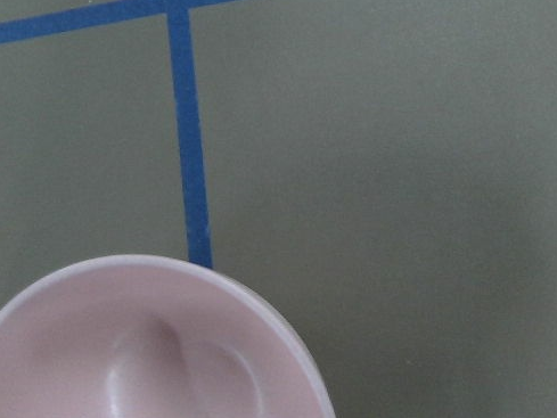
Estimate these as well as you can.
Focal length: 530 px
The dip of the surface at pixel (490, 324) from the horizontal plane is 0°.
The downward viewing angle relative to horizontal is 81°.
